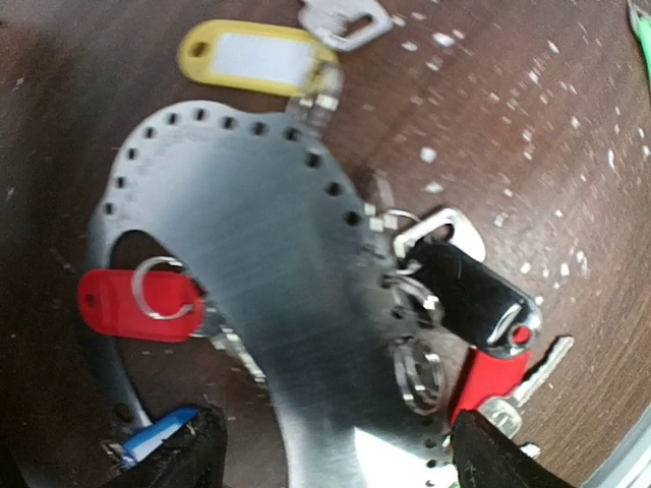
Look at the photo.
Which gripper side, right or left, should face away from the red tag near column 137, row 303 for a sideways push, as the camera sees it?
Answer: Right
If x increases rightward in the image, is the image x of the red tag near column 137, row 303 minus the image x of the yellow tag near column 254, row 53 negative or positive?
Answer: Negative
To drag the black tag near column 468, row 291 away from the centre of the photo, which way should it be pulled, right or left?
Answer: Right
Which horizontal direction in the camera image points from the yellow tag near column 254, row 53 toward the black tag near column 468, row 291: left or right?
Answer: Right
